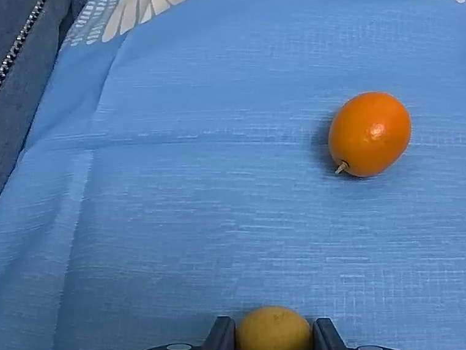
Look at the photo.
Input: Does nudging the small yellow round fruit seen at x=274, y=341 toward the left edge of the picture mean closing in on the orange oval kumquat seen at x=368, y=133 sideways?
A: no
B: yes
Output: A
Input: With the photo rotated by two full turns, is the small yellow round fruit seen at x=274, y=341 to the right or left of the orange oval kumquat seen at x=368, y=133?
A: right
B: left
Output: B
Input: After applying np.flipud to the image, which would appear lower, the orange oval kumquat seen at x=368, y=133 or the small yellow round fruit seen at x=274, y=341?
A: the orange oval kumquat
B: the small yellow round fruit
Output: A
